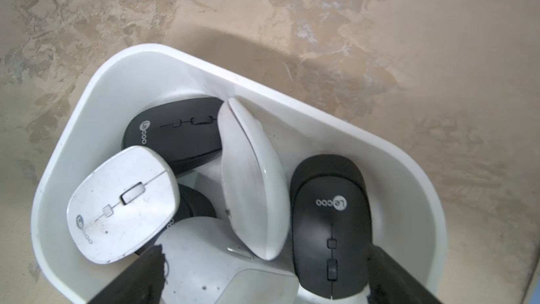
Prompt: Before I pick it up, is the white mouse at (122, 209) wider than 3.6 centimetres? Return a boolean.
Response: true

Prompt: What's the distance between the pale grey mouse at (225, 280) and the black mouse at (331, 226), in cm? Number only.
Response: 7.9

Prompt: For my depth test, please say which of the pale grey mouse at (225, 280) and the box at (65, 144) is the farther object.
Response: box

